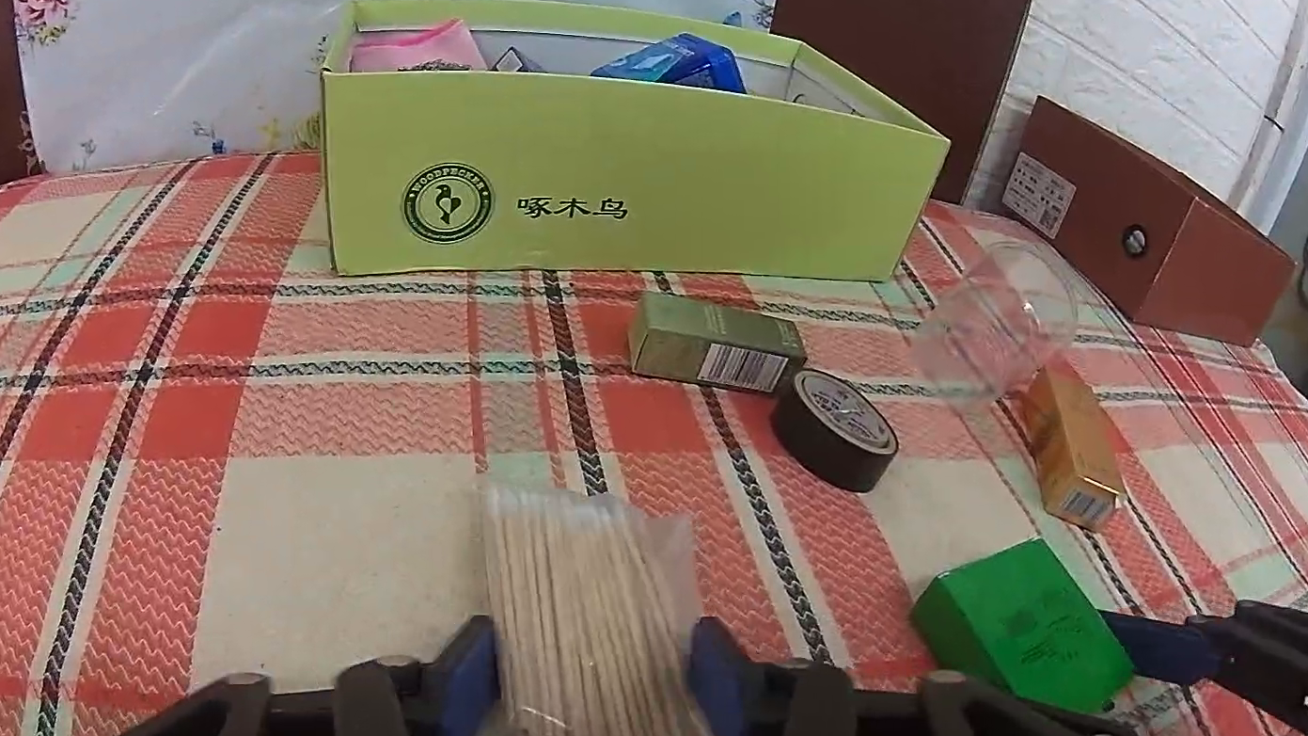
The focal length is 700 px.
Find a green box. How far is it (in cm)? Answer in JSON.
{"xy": [681, 337], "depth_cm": 23.7}
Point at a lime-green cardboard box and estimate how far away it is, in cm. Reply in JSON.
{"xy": [806, 171], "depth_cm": 27.8}
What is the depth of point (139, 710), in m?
0.14
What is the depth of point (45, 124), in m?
0.31
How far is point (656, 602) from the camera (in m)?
0.16
